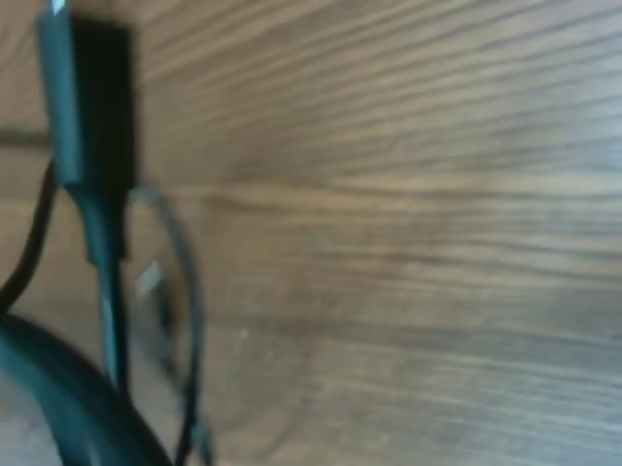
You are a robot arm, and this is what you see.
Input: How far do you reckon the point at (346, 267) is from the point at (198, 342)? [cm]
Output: 11.4 centimetres
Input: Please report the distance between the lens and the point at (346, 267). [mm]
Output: 343 millimetres
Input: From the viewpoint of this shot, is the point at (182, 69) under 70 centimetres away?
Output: Yes
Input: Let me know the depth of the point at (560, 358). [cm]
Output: 29.1 centimetres
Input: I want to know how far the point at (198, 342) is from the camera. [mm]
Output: 401 millimetres
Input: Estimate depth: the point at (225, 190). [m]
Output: 0.380 metres
